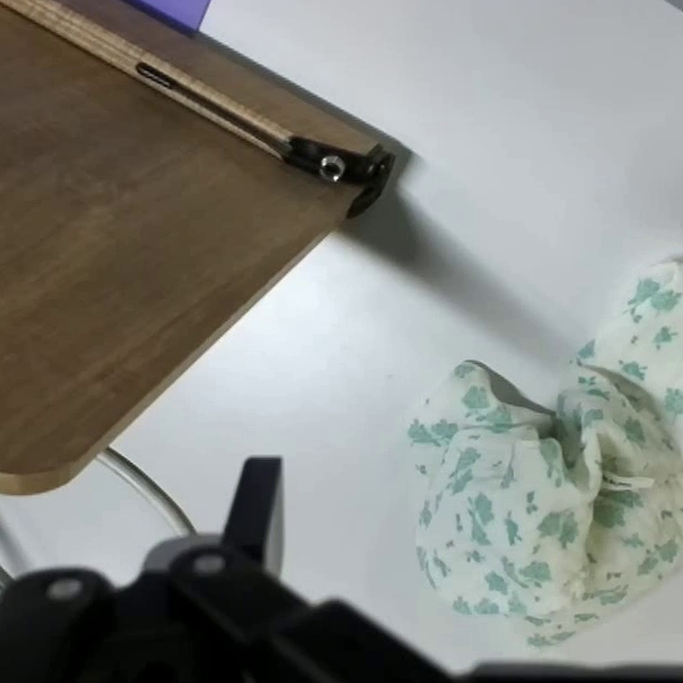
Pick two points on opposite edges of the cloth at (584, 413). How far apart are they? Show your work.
Real size ≈ 18.4 cm
Edge pixels: (499, 616), (641, 279)
Size in the image = √((641 - 499)² + (616 - 279)²) = 366 px
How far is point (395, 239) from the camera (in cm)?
42.9
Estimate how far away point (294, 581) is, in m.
0.494
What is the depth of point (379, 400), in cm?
45.3
